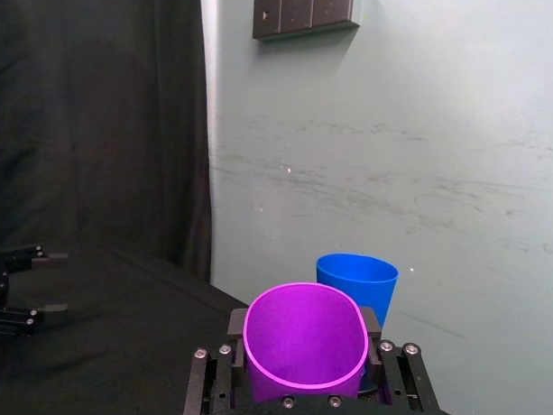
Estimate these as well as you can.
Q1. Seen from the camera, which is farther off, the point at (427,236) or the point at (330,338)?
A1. the point at (427,236)

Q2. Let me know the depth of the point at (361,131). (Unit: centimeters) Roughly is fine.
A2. 70cm

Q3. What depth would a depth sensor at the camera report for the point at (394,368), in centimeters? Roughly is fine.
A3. 13cm

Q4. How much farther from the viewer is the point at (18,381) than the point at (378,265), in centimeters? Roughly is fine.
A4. 7cm

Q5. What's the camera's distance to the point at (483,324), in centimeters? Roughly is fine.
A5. 59cm

